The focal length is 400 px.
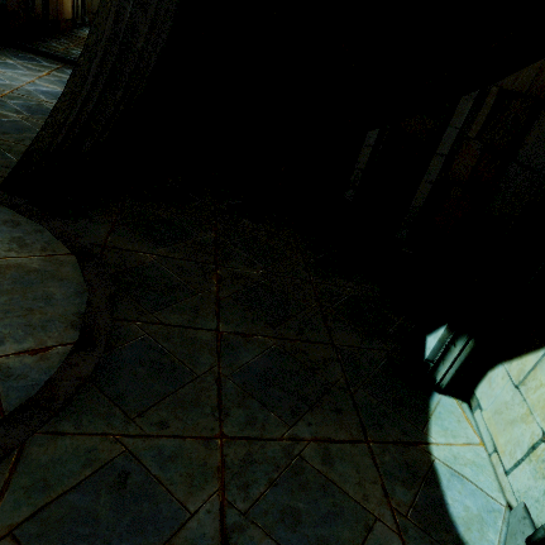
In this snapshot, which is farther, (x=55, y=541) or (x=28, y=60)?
(x=28, y=60)

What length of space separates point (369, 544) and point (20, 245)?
10.5 ft

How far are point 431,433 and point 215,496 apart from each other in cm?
158

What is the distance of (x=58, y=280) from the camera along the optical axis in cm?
308

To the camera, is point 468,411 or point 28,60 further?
point 28,60

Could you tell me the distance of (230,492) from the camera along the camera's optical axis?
198cm

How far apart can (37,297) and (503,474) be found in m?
3.31

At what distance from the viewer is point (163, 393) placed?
242cm

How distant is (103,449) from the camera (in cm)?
203

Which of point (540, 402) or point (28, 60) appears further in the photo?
point (28, 60)

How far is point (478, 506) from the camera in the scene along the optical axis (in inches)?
87.5

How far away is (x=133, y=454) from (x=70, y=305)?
1268 mm

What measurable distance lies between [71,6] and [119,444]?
14.1 m

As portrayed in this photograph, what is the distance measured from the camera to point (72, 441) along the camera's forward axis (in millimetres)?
2036

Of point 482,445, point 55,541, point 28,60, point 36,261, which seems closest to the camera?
point 55,541

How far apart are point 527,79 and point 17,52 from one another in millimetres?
8860

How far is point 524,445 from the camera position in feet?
7.59

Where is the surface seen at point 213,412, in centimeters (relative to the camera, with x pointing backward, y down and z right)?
(-238, 85, -34)

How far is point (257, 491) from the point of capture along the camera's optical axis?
2.01 m

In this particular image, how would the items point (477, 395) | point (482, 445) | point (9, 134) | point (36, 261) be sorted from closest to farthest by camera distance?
point (482, 445), point (477, 395), point (36, 261), point (9, 134)

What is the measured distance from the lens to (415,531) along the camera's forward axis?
2.00 m

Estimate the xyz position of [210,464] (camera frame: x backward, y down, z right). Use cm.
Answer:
(-209, 103, -32)

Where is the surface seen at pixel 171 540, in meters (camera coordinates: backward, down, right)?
(-1.73, 1.19, -0.44)
